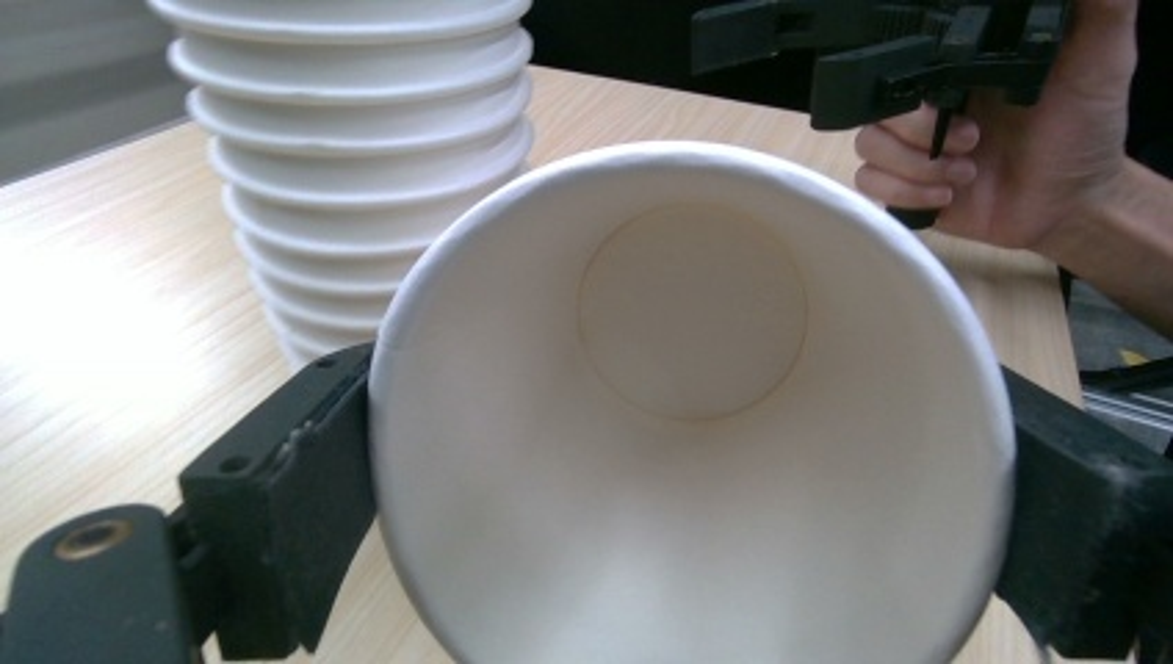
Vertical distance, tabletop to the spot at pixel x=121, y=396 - 0 millimeters
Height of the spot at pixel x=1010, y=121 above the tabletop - 87 millimeters
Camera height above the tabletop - 183 millimeters
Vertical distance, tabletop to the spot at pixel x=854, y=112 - 114 millimeters
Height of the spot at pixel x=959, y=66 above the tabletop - 127 millimeters
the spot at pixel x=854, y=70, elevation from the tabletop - 127 millimeters
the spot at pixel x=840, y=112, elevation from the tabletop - 115 millimeters
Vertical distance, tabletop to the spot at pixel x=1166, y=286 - 21 millimeters
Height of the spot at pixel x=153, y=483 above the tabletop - 0 millimeters
